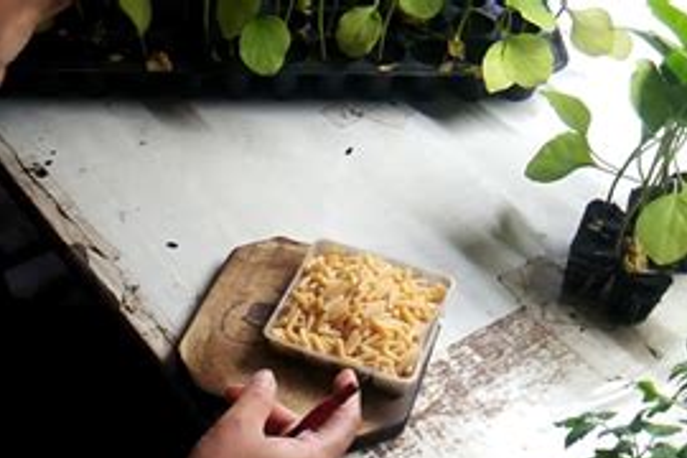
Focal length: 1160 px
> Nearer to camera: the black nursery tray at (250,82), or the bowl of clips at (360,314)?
bowl of clips
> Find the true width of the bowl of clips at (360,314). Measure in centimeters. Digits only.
11.9
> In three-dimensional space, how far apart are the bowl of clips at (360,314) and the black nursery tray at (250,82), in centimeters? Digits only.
32.8
